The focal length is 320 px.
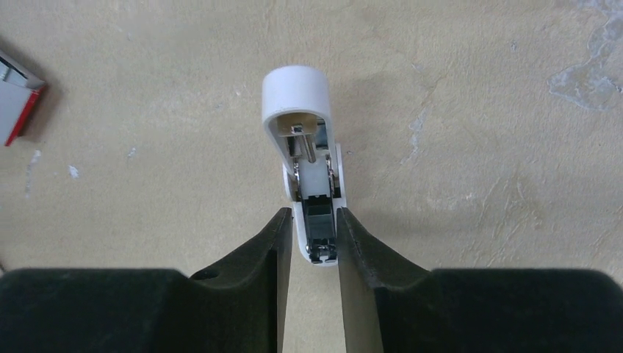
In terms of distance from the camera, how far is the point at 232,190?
0.570 feet

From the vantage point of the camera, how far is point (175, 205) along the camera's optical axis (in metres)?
0.18

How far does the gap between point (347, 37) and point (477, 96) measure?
0.230 feet

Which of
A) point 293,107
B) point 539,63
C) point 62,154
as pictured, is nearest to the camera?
point 293,107

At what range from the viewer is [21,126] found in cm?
17.1

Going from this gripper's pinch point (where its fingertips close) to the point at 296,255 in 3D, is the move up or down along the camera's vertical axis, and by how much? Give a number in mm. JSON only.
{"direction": "down", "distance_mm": 26}

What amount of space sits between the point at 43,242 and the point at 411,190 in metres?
0.21

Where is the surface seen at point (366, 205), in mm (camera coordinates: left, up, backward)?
(-26, -13, -172)

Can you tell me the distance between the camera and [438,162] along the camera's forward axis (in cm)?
16.5

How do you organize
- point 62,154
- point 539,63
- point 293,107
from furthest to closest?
point 62,154 > point 539,63 > point 293,107

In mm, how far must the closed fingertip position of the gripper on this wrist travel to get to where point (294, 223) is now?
27

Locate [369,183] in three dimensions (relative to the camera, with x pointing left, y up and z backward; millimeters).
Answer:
(-28, -1, -169)

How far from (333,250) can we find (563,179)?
125 millimetres

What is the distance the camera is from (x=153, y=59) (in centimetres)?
16.0

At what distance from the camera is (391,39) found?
0.500 feet

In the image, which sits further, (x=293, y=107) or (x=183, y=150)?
(x=183, y=150)

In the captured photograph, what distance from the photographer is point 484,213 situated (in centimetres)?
17.0

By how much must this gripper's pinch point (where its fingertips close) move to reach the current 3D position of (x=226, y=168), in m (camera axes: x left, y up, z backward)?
(0.047, 0.023, -0.021)

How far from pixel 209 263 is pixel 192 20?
0.13 meters

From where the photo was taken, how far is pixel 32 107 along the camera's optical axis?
168mm

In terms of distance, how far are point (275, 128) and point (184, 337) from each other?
0.07m

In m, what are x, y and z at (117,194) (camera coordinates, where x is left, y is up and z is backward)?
(0.112, -0.007, -0.178)

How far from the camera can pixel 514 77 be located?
0.504 feet

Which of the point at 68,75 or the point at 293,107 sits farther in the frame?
the point at 68,75

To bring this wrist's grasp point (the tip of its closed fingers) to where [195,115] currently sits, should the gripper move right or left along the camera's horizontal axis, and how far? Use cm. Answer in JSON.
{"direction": "left", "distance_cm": 6.2}

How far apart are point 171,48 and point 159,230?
0.10 metres

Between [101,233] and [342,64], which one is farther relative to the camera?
[101,233]
